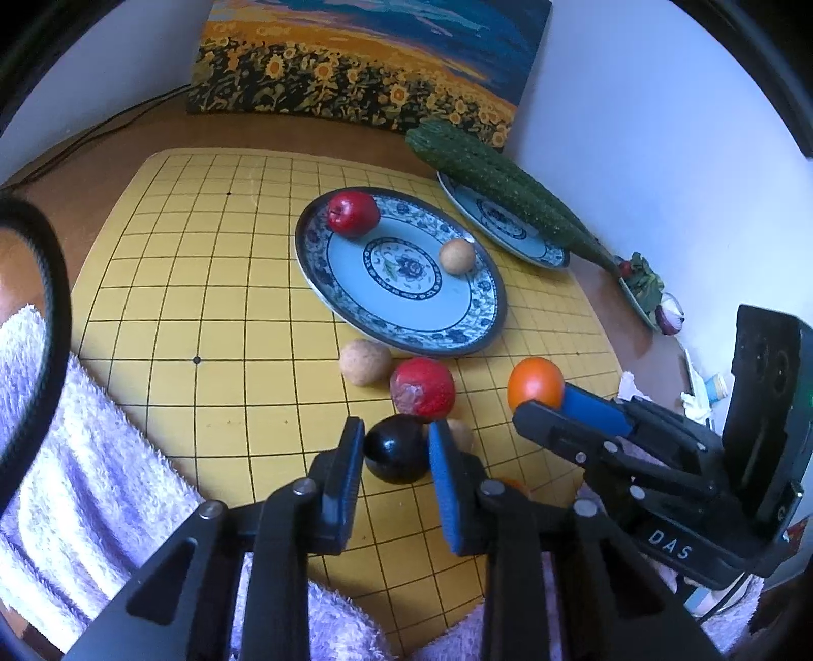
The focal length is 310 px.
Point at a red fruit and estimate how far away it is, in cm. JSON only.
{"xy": [423, 389], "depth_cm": 13.4}
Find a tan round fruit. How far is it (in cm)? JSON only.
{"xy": [364, 362], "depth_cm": 13.5}
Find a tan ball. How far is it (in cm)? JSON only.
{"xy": [456, 257], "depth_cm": 20.3}
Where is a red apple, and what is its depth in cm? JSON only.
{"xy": [352, 214], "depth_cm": 17.6}
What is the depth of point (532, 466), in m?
0.166
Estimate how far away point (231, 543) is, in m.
0.061
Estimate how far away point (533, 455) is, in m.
0.170
